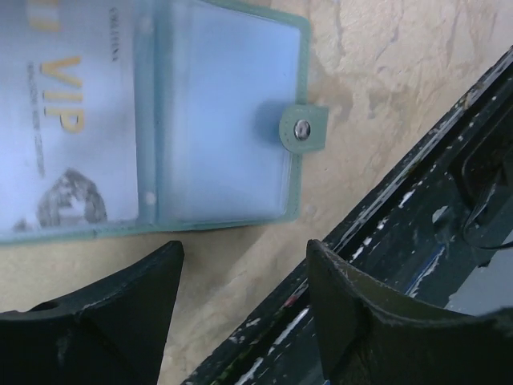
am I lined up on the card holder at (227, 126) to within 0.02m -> no
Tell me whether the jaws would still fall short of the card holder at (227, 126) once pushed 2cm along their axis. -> yes
